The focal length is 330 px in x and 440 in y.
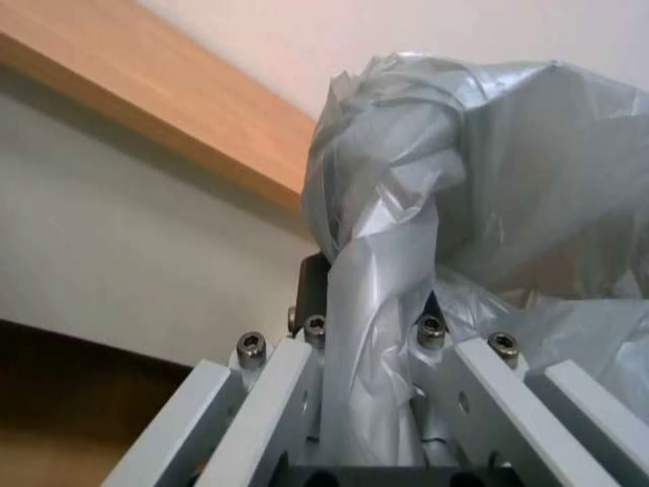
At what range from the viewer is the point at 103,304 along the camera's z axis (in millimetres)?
228

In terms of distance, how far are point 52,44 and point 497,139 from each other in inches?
9.00

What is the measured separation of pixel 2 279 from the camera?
0.673 feet

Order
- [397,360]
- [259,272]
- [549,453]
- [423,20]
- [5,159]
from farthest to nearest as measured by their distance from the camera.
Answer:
[423,20]
[259,272]
[5,159]
[397,360]
[549,453]

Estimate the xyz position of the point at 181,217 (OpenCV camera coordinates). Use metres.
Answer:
(-0.096, -0.013, 0.220)

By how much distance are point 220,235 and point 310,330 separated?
0.480 ft

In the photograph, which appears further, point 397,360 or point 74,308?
point 74,308

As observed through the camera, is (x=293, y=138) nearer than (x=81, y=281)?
No

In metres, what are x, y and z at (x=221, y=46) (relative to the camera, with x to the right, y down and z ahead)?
(-0.151, -0.215, 0.477)

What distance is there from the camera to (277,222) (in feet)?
0.781

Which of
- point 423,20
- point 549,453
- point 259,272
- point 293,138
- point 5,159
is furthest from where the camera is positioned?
point 423,20

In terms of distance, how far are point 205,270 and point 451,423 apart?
0.195 m

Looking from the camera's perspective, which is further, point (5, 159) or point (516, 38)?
point (516, 38)

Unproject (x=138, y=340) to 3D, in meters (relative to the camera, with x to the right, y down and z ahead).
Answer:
(-0.141, 0.055, 0.247)

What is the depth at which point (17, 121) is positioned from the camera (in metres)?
0.176

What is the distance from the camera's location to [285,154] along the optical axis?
0.276 metres

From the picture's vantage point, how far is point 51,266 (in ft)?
0.688

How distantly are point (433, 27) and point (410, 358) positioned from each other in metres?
0.560

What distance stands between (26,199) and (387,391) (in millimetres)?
224

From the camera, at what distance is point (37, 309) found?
218mm

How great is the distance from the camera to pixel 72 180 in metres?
0.194

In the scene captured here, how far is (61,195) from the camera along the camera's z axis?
0.642ft

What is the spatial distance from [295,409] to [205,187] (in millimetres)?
163
